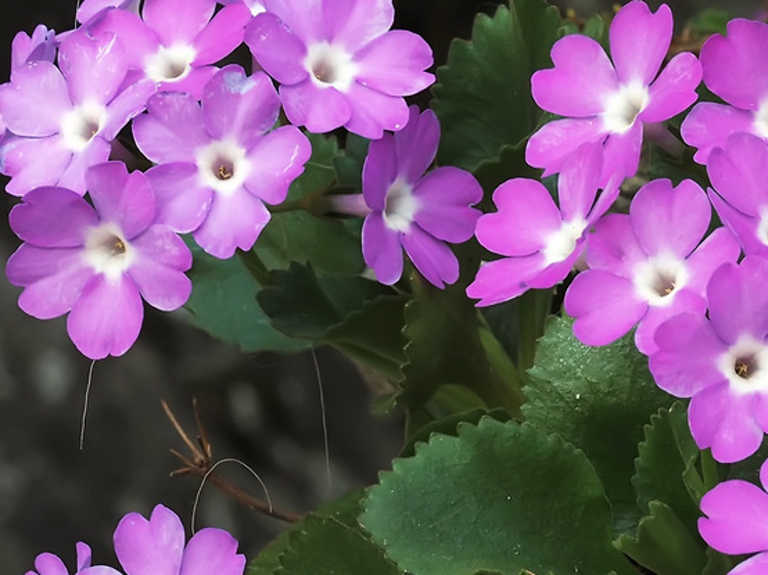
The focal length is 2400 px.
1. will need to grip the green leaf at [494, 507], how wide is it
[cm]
2.0
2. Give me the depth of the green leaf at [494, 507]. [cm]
33.1
